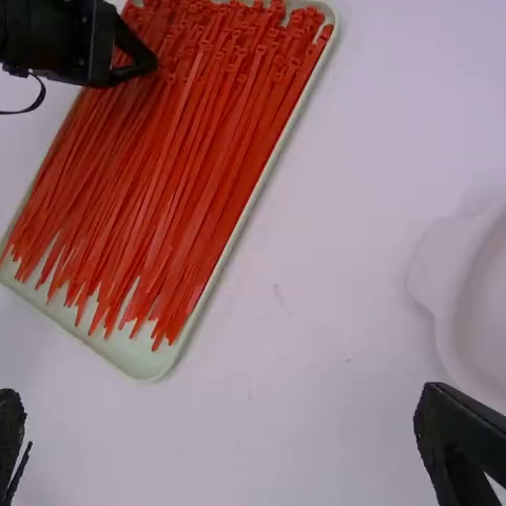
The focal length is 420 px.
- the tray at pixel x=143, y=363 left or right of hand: left
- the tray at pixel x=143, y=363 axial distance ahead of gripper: 0.213 meters
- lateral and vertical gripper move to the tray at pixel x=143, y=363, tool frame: left: 0.066 meters, then down: 0.166 meters
